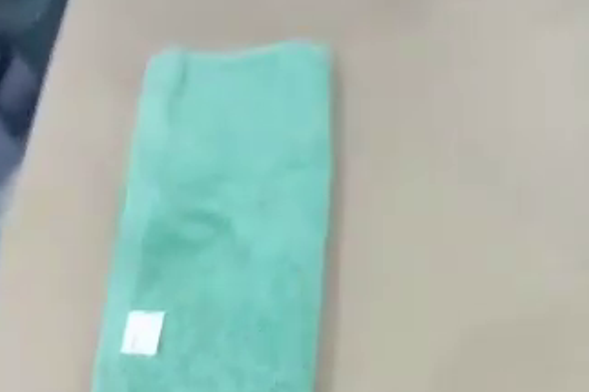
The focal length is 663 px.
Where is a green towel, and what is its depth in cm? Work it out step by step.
Position in the image: (219, 247)
Opposite edges: (117, 229), (326, 250)
Apparent size = √((326 - 117)² + (250 - 229)²) = 210 px
Actual size ≈ 17.0 cm
Distance = focal length × actual size / apparent size = 663 × 17.0 / 210 = 53.7 cm
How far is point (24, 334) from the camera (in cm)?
52.1
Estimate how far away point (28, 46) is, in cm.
132.0
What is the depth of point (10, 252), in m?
0.550
